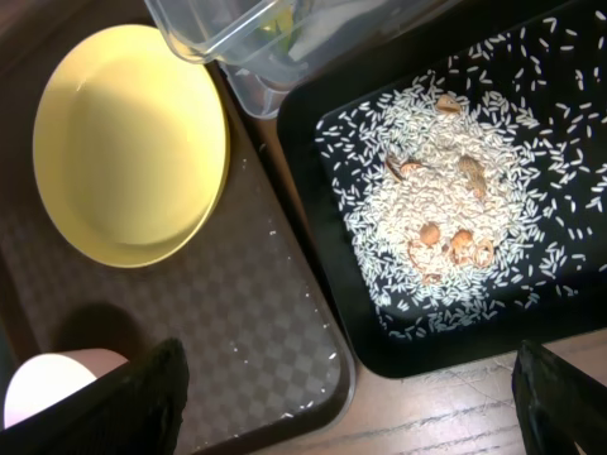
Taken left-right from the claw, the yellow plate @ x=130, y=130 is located 17.7 centimetres to the left.
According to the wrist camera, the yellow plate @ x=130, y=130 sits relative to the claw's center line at 0.3 centimetres up.
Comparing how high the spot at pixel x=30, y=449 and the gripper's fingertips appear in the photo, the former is lower.
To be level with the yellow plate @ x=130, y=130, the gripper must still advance 26.2 centimetres.
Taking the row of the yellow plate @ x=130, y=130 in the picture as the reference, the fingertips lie below it.
